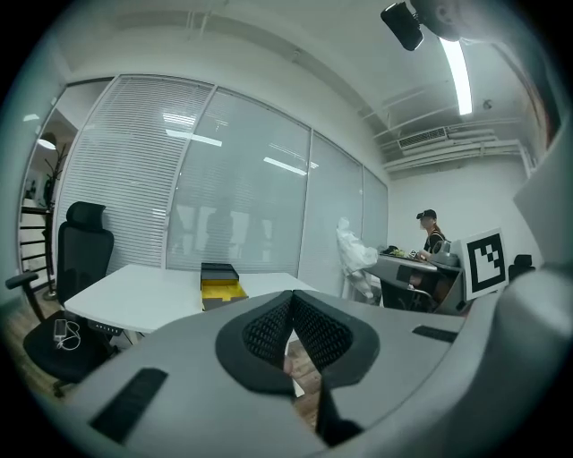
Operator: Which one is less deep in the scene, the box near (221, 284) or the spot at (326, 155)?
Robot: box near (221, 284)
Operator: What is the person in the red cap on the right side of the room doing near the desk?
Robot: The person's cap is black, not red, and they appear to be at the desk.
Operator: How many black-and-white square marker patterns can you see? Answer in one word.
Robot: One
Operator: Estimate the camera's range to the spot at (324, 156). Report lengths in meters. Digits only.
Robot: 1.42
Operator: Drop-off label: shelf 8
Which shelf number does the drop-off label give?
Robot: Shelf 8
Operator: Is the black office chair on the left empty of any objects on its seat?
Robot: No, something is on it.
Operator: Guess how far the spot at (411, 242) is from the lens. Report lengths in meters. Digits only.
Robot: 1.99
